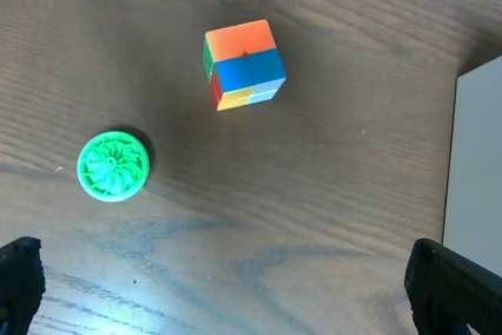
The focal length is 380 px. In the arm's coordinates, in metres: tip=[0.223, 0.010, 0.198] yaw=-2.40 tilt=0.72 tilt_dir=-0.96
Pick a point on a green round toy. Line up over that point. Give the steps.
Green round toy: at (113, 163)
Where the gripper would land: (188, 235)
Error right in the picture: about -0.057 m
Error up in the picture: about 0.051 m
Picture right, in the arm's axes = (cos(yaw), sin(yaw)) = (cos(-2.40), sin(-2.40)) = (-0.737, -0.675)
Picture up, in the arm's axes = (-sin(yaw), cos(yaw)) = (0.675, -0.737)
Move = error right * picture right + error up * picture up = -0.057 * (-0.737, -0.675) + 0.051 * (0.675, -0.737) = (0.076, 0.001) m
Goal = tip + move = (0.223, 0.010) + (0.076, 0.001) = (0.299, 0.011) m
Length of the move = sqrt(0.076^2 + 0.001^2) = 0.076 m
Already lined up (within 0.02 m)? 0.076 >= 0.02, so no
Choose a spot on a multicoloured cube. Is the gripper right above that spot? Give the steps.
Multicoloured cube: at (243, 65)
Where the gripper would land: (188, 235)
Error right in the picture: about 0.034 m
Error up in the picture: about 0.120 m
Picture right, in the arm's axes = (cos(yaw), sin(yaw)) = (cos(-2.40), sin(-2.40)) = (-0.737, -0.675)
Picture up, in the arm's axes = (-sin(yaw), cos(yaw)) = (0.675, -0.737)
Move = error right * picture right + error up * picture up = 0.034 * (-0.737, -0.675) + 0.120 * (0.675, -0.737) = (0.056, -0.111) m
Goal = tip + move = (0.223, 0.010) + (0.056, -0.111) = (0.279, -0.101) m
Length of the move = sqrt(0.056^2 + (-0.111)^2) = 0.124 m
Lined up (within 0.02 m)? 0.124 >= 0.02, so no
